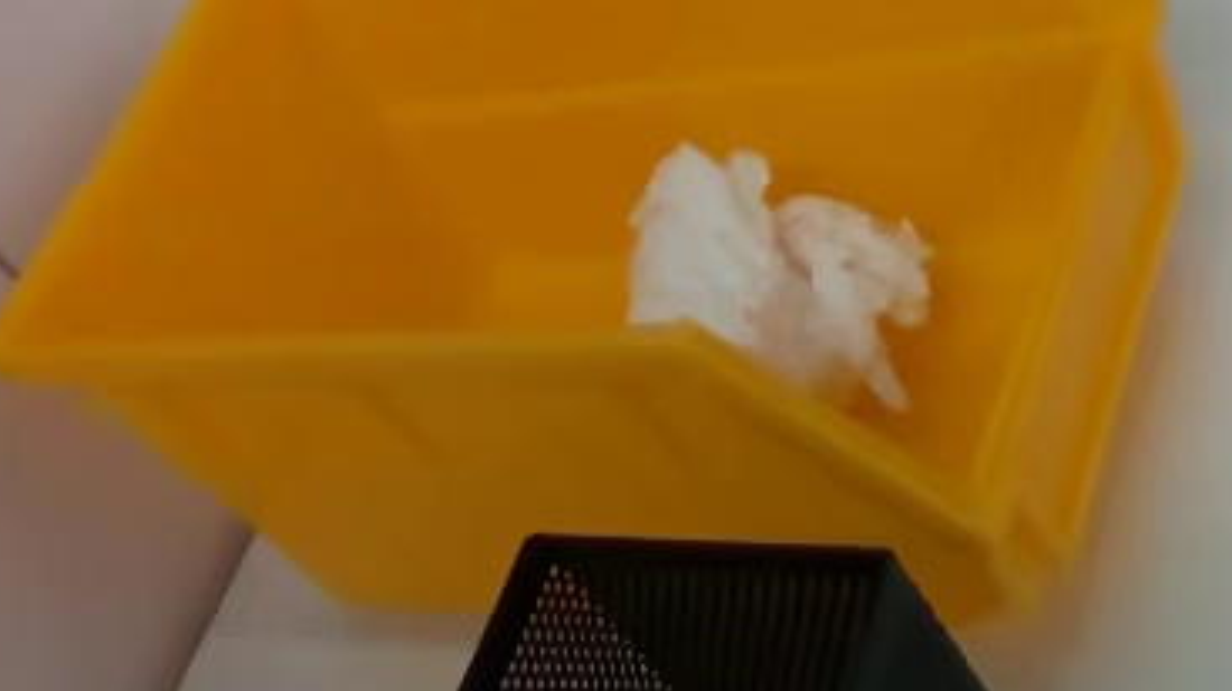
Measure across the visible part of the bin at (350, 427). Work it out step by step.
True size ≈ 23.8 cm
Edges: (88, 177), (1168, 216)
Size in the image = √((1168 − 88)² + (216 − 177)²) = 1081 px
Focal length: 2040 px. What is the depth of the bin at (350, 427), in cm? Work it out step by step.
Depth = focal length × true size ÷ size in the image = 2040 × 23.8 ÷ 1081 = 44.9 cm
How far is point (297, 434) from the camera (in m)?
0.432
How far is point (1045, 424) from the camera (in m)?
0.389
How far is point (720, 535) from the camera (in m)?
0.411
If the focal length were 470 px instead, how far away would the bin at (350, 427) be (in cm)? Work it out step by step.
Depth = focal length × true size ÷ size in the image = 470 × 23.8 ÷ 1081 = 10.3 cm
